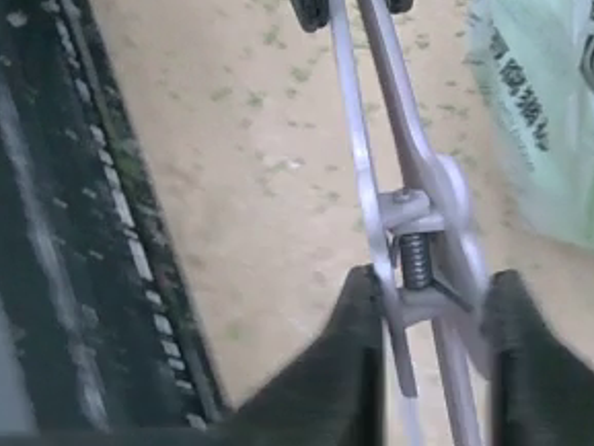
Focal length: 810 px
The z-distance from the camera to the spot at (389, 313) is 12.5 centimeters.
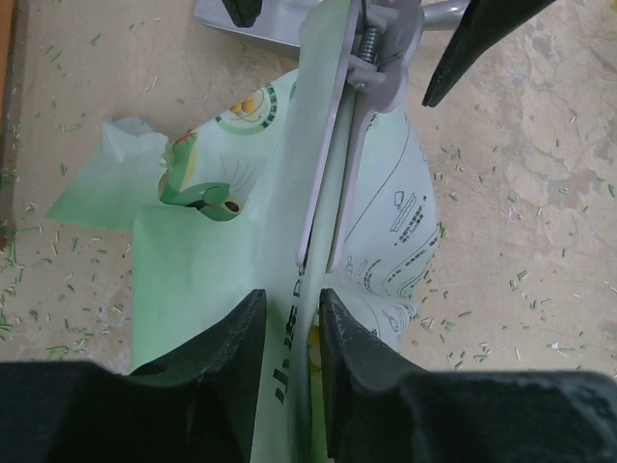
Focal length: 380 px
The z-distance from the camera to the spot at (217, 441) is 7.2 centimeters.
